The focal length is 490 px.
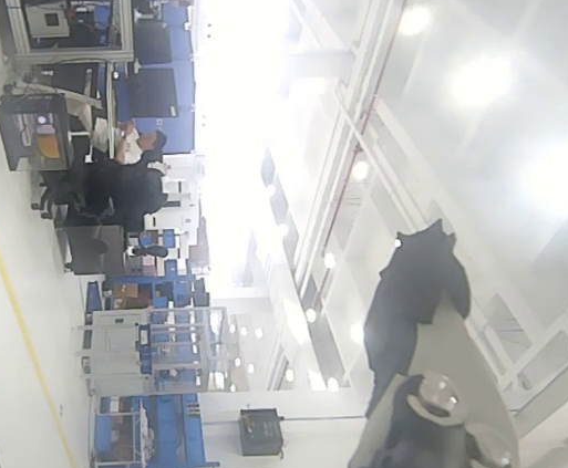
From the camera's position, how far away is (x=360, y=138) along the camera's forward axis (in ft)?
22.54

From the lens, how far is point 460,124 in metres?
5.87

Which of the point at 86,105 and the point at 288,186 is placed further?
the point at 288,186

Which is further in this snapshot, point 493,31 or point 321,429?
point 321,429

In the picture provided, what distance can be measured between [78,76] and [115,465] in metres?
4.56

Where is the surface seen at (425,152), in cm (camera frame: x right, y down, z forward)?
(149.9, -96.3, 634.2)

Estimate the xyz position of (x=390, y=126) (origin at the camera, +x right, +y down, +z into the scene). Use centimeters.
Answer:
(116.9, -133.1, 659.0)

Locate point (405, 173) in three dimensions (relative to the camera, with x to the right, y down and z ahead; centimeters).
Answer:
(132.8, -74.8, 654.3)

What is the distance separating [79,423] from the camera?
5045 mm

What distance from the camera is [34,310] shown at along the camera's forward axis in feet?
11.55

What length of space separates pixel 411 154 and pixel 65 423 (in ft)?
15.95

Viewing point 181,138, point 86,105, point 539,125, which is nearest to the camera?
point 86,105

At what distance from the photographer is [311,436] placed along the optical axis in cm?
691.9

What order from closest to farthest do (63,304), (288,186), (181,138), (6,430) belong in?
1. (6,430)
2. (181,138)
3. (63,304)
4. (288,186)

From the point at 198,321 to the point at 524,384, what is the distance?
140.54 inches

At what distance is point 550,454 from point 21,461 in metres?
5.28

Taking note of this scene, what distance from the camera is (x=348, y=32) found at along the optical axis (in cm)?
656.5

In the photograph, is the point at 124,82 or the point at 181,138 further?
the point at 181,138

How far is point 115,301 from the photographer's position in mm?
5999

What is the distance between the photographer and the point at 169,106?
3.34 metres

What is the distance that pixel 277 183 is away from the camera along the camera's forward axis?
7.39 meters

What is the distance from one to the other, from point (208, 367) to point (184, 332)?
2.060 feet

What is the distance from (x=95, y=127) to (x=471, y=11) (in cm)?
393.1
